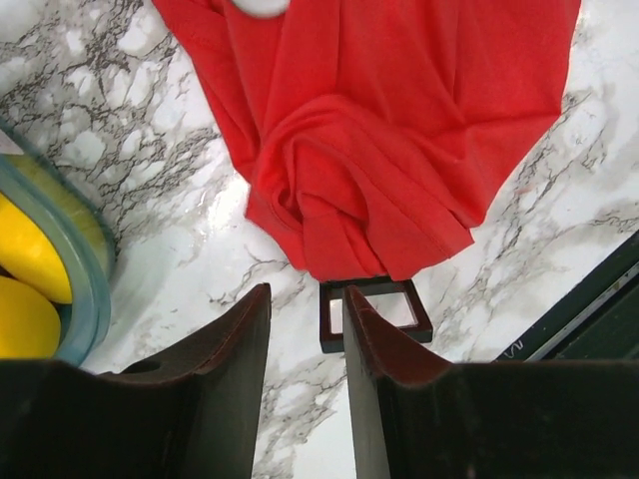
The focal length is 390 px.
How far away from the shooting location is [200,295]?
0.32 meters

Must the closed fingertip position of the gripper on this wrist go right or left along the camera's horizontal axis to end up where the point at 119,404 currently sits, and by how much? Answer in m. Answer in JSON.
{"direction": "left", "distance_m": 0.017}

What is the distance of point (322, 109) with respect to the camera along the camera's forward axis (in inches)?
8.52

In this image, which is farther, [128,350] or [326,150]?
[128,350]

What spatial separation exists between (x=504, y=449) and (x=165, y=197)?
0.978ft

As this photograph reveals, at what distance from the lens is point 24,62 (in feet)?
0.87

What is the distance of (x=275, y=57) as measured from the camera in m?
0.23

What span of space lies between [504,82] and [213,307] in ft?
0.89

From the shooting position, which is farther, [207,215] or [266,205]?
[207,215]

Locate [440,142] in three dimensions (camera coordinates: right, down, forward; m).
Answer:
(0.077, -0.066, 0.252)

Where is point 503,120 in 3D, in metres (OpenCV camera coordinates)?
(0.123, -0.084, 0.263)

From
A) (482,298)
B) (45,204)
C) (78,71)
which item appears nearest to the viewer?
(45,204)

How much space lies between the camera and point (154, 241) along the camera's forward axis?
0.995 feet

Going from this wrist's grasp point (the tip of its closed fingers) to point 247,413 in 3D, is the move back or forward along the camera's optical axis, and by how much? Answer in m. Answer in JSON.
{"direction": "back", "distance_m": 0.046}

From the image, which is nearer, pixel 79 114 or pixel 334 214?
pixel 334 214

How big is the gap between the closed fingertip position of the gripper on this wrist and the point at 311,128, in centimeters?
10.8

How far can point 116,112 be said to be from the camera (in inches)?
10.78

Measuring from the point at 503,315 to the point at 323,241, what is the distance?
0.17 metres

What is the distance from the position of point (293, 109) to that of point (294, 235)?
3.11 inches

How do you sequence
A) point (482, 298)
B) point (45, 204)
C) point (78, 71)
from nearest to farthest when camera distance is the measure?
point (45, 204) → point (78, 71) → point (482, 298)

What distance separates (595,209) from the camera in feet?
0.96

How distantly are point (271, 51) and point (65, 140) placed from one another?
6.57 inches

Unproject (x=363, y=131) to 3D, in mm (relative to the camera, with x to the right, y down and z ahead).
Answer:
(24, -64, 222)

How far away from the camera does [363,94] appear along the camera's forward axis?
0.775 ft

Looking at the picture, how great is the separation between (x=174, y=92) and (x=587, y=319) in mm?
368

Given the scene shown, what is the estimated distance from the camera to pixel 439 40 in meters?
0.24

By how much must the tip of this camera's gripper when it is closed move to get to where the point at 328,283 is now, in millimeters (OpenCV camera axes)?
(12, 11, 148)
